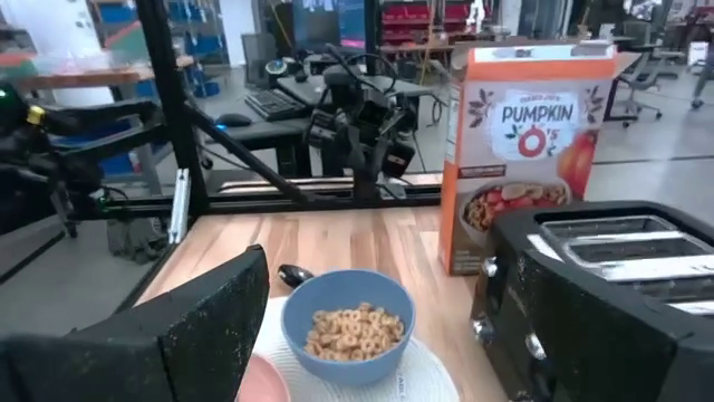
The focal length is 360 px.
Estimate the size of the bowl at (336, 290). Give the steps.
True span: about 14.6 cm
Edges: (286, 300), (405, 348)
Span in the image = sqrt((405 - 286)^2 + (348 - 300)^2) = 128 px
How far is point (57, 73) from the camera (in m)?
2.205
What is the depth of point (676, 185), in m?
2.884
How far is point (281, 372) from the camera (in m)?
0.414
